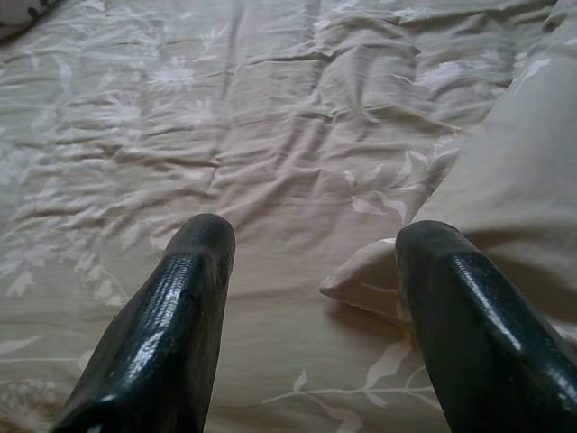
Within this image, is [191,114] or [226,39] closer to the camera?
[191,114]

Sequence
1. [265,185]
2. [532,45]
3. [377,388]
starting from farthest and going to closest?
[532,45] > [265,185] > [377,388]

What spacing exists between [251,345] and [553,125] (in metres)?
0.351

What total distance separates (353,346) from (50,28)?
78.6cm

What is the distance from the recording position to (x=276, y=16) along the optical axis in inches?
24.46

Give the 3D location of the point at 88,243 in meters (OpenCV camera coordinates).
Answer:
(-0.245, 0.032, 0.440)

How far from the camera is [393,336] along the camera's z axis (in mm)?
346

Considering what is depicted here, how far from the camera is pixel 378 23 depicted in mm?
582

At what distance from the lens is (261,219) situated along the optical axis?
0.427 meters

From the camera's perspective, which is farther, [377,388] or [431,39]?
[431,39]

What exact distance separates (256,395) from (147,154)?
0.344 m

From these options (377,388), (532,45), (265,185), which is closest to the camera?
(377,388)

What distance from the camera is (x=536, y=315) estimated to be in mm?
60

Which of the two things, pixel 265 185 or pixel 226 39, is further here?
pixel 226 39

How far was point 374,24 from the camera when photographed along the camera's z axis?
0.580m

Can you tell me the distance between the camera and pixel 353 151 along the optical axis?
18.21 inches

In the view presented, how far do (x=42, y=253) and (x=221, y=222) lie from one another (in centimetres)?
44.8

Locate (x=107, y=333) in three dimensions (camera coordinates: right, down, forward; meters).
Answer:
(-0.031, 0.020, 0.063)

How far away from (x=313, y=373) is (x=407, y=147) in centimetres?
28.8

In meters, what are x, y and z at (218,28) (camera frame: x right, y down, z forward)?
(-0.122, -0.330, 0.626)

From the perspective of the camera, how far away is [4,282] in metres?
0.426

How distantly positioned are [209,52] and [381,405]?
564mm

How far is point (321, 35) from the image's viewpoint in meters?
0.585
